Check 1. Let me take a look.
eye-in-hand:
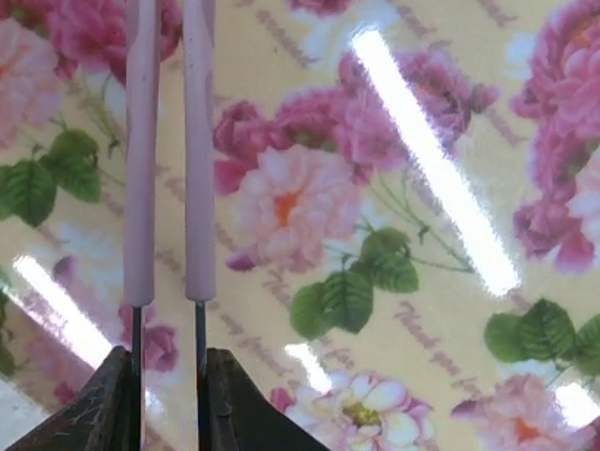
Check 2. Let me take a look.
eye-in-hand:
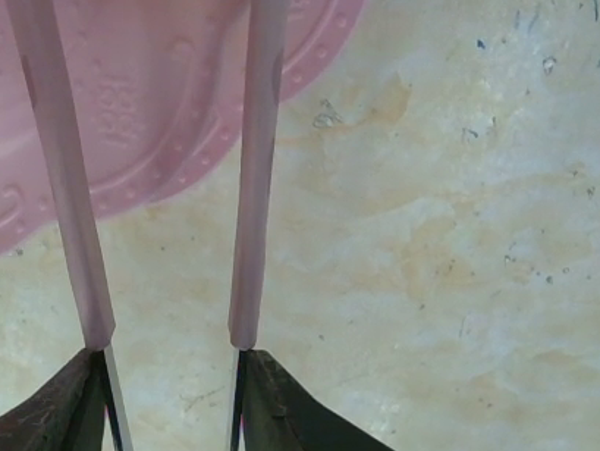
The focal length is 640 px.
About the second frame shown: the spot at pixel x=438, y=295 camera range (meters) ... 0.305
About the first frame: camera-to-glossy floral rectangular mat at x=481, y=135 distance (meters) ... 0.162
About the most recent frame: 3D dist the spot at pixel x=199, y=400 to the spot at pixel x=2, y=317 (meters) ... 0.120
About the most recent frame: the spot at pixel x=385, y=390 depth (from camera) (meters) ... 0.333
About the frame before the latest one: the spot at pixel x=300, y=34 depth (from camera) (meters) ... 0.153
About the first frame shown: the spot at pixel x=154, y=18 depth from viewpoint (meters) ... 0.139
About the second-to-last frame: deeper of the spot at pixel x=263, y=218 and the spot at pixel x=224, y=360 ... spot at pixel x=263, y=218
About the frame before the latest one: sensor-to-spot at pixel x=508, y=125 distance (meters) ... 0.162
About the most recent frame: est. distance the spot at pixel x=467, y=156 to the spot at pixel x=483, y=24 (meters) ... 0.051
